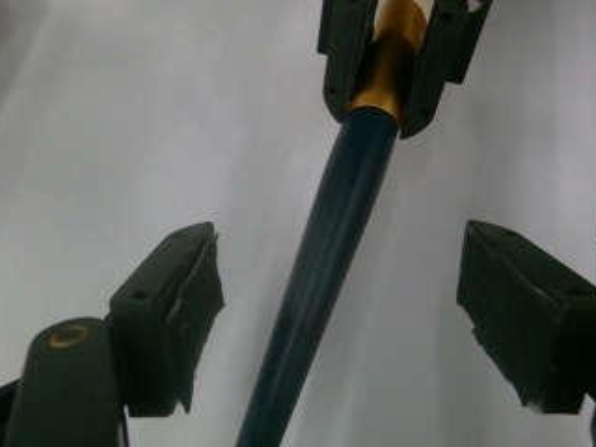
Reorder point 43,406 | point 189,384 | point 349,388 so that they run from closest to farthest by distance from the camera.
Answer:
point 43,406 → point 189,384 → point 349,388

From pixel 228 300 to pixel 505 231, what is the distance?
0.10 m

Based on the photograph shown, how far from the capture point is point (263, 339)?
15.3cm

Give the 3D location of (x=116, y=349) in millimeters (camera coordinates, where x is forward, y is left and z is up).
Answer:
(66, 30, -21)

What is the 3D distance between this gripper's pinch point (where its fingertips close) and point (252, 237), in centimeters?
5.9

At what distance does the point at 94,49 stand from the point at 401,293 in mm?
177

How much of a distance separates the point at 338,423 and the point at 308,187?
93 millimetres

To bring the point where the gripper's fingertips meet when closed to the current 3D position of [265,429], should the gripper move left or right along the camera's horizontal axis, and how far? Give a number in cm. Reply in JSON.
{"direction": "left", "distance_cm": 1.7}

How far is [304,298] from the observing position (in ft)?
0.29

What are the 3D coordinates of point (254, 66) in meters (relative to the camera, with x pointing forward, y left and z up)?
(0.189, 0.021, 0.074)

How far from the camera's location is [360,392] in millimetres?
149

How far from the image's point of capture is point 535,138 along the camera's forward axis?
0.19 metres

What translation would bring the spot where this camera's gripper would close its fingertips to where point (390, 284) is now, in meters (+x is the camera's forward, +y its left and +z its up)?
(0.049, -0.027, -0.017)

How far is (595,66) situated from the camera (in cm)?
20.1

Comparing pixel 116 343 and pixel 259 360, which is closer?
pixel 116 343

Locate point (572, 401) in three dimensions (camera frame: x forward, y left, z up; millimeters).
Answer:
(69, -48, -31)

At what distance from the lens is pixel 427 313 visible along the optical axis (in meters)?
0.16

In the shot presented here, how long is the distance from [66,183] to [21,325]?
2.27 inches

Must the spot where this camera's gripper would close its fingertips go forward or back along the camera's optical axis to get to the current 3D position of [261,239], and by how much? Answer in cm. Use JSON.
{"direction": "forward", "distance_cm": 5.1}

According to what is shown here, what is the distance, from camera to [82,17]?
0.19 meters

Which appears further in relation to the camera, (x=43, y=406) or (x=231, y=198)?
(x=231, y=198)

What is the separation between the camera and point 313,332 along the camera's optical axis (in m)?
0.09

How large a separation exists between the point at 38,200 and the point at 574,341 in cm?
18.4

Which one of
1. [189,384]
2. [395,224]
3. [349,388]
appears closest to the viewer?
[189,384]

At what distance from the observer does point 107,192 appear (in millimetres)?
167

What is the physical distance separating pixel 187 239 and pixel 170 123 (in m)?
0.10
